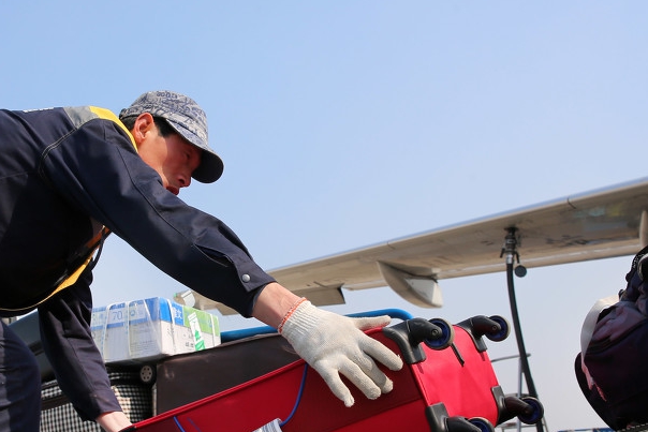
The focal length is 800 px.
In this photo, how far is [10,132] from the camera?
2083 mm

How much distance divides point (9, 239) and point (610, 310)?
1.54 m

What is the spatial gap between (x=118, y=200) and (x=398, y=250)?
7.54 metres

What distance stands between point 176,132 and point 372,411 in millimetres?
1081

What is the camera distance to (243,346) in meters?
2.98

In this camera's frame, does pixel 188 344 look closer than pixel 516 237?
Yes

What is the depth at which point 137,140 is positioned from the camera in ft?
7.79

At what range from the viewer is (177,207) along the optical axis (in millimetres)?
1856

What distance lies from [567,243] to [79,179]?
7.75 meters

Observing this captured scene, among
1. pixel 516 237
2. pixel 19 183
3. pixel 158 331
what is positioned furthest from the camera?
pixel 516 237

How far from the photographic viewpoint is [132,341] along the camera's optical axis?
437 centimetres

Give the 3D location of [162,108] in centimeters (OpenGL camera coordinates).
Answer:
(-49, 32, -240)

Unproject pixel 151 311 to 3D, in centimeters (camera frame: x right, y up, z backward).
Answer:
(-96, -53, -434)

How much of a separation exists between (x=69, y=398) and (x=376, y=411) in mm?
1191

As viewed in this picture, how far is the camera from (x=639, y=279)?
1.91m

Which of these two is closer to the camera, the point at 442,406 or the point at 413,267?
the point at 442,406

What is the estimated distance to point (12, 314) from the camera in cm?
245

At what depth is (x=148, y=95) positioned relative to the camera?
246 centimetres

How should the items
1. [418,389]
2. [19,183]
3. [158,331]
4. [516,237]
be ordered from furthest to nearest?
[516,237]
[158,331]
[19,183]
[418,389]

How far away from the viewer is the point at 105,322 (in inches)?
183

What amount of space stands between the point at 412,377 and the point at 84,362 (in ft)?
4.05

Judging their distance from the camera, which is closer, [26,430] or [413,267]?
[26,430]

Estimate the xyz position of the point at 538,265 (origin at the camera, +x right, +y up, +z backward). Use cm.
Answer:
(253, -61, -999)
